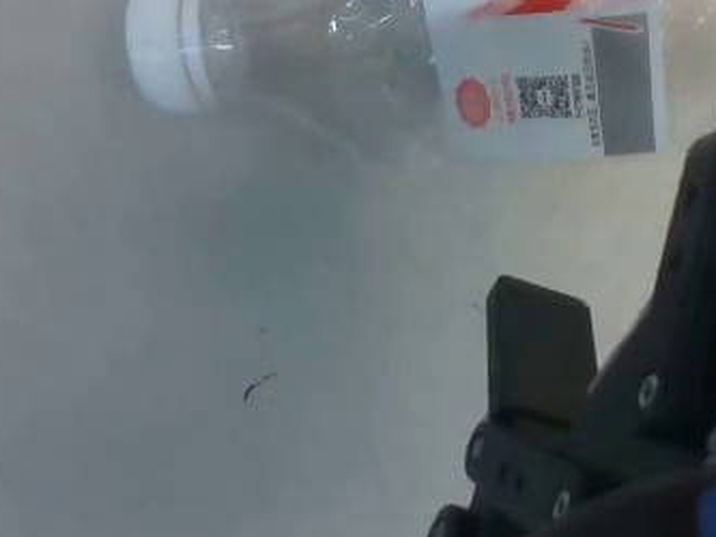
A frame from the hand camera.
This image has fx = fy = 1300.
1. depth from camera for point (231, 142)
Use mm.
361 mm
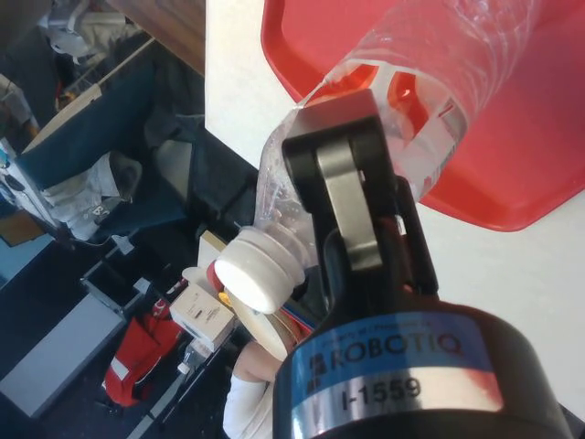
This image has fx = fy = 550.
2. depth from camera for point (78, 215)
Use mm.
1904 mm
